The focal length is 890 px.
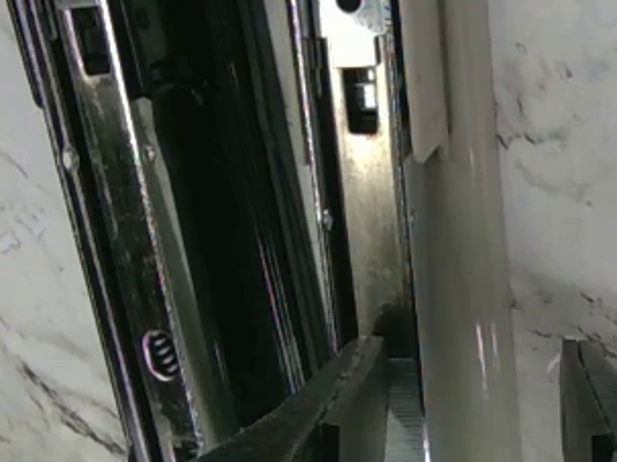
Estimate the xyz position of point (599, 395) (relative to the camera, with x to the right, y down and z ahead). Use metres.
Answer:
(0.036, 0.021, 0.106)

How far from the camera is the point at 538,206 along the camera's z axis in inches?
6.39

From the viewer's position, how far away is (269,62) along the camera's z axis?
0.556 ft

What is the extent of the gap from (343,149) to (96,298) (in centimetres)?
5.3

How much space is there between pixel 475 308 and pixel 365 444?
5.4 centimetres

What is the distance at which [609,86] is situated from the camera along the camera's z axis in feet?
0.493

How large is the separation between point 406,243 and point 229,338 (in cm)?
4.2

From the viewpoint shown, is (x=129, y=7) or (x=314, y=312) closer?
(x=129, y=7)

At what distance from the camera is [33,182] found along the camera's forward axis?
202mm

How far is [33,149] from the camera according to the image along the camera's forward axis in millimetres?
199

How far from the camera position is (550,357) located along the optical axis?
0.563 feet

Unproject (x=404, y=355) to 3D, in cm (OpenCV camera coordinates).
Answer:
(1.7, 2.1, 15.1)

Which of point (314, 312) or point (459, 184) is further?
point (314, 312)

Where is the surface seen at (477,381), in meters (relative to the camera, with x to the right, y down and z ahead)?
(0.033, 0.029, 0.169)

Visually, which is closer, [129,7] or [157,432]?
[129,7]

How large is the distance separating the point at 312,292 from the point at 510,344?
40mm

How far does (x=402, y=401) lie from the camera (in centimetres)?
15.4

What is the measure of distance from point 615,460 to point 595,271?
0.081 m

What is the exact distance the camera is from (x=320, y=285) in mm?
179

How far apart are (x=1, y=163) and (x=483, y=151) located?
0.104 metres

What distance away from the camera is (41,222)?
0.672 feet
